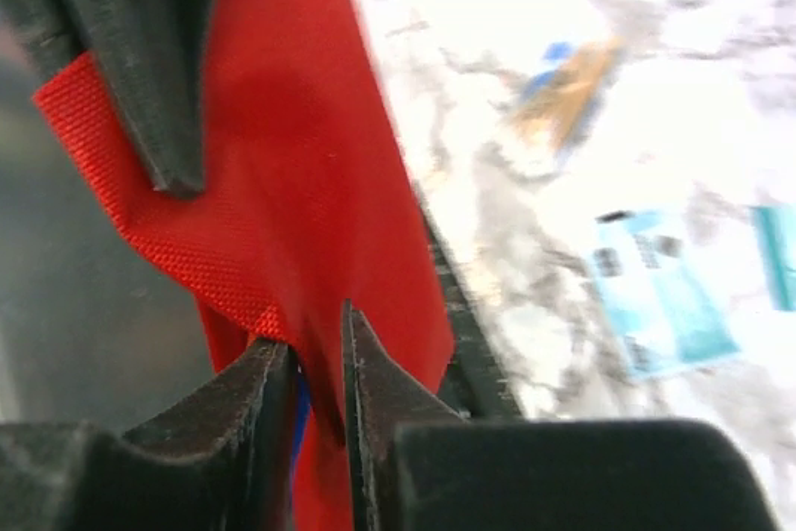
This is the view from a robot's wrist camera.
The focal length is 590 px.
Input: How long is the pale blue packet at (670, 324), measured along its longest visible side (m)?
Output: 0.095 metres.
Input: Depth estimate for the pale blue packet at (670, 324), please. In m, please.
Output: 0.341 metres.
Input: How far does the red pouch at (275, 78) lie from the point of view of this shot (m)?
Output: 0.153 metres.
